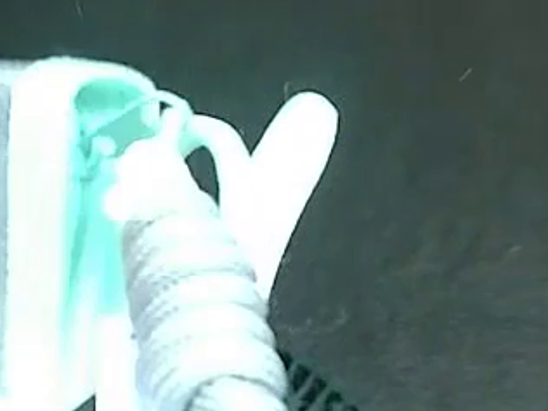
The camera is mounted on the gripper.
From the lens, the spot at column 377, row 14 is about 24.2 cm away.
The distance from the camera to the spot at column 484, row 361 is 24.9 cm.
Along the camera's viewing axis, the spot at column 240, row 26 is 24.0 cm out.
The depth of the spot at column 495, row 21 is 24.4 cm.
